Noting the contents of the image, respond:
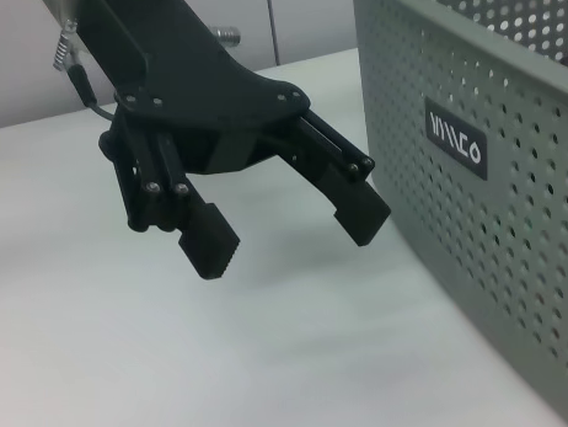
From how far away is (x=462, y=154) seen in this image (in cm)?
32.3

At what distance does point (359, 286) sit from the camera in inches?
15.98

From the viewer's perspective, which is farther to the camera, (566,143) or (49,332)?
(49,332)

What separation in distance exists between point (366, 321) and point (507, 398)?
80 mm

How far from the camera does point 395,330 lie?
0.373 metres

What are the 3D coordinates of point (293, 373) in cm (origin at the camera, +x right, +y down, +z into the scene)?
(0.4, 7.6, 35.6)

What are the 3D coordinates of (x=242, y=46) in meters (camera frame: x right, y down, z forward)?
(-0.040, -0.161, 0.717)

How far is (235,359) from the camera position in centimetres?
37.0

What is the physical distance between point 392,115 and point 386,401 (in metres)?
0.151

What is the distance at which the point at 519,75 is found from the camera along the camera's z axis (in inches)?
10.16

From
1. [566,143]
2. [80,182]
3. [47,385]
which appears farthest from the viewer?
[80,182]

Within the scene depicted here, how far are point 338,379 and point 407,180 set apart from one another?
0.376 feet

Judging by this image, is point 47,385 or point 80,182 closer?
point 47,385

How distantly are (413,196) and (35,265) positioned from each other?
0.241m

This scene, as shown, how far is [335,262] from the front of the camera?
16.78 inches

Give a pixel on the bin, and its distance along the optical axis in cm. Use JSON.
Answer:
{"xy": [528, 235], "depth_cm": 29.0}

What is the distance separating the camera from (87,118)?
0.658 metres

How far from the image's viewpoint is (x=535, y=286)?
0.969 ft
